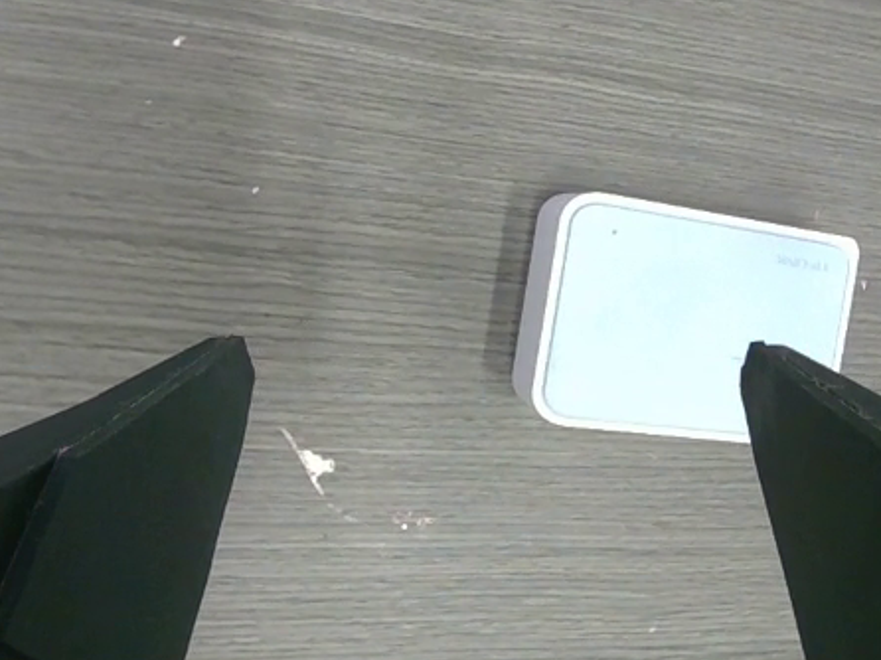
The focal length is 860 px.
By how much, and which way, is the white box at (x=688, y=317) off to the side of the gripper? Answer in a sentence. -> My estimate is 0.058 metres to the right.
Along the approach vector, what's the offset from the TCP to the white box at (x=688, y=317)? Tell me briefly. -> 0.071 metres ahead.
